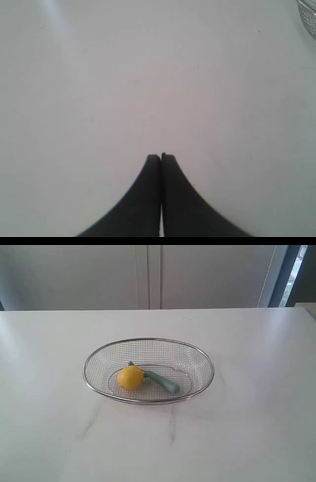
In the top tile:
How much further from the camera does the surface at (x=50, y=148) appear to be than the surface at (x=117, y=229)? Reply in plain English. The surface at (x=50, y=148) sits 19.7 cm further back.
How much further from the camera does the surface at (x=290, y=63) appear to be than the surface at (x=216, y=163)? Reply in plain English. The surface at (x=290, y=63) sits 8.6 cm further back.
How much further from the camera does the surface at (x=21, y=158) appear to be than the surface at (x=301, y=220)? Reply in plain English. The surface at (x=21, y=158) sits 5.8 cm further back.
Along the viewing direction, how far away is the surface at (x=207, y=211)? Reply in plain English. It's 7.1 cm away.
